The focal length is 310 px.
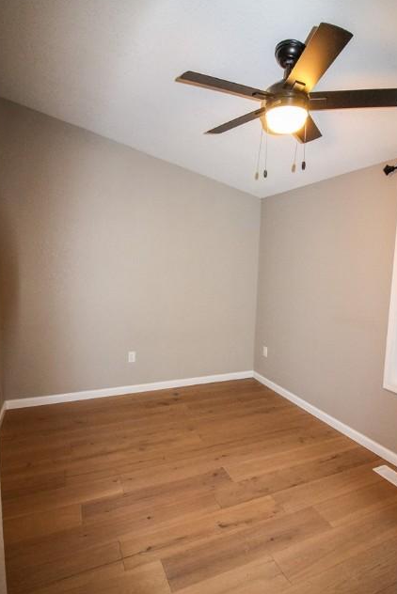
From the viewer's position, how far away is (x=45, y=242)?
3.11m

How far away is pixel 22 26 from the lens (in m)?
1.80

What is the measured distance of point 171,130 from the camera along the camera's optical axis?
2.71 m

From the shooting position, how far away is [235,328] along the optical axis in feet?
13.2

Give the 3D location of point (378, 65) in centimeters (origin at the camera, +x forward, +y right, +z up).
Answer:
(152, 93, 120)

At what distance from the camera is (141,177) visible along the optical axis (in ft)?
11.1

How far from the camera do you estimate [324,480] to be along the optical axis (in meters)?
2.17

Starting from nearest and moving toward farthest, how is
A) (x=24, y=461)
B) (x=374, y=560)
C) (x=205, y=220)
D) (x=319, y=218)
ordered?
(x=374, y=560)
(x=24, y=461)
(x=319, y=218)
(x=205, y=220)

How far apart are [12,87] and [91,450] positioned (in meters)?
3.04

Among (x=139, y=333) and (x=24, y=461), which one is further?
(x=139, y=333)

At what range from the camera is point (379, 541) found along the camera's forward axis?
5.49 ft

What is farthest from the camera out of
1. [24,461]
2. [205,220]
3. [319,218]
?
[205,220]

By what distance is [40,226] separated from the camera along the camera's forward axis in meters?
3.08

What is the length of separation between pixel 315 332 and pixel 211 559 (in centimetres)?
214

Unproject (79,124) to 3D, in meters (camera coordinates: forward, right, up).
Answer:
(3.08, -1.17, 1.71)

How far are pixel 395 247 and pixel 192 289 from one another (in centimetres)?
216

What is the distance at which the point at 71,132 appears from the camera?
3.11 meters

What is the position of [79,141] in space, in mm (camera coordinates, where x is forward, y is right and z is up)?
(3141, -1189, 1568)

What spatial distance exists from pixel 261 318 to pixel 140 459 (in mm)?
2249

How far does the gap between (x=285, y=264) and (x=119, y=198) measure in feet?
6.52

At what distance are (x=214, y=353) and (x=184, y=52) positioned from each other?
3073 millimetres

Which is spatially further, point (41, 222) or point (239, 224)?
point (239, 224)
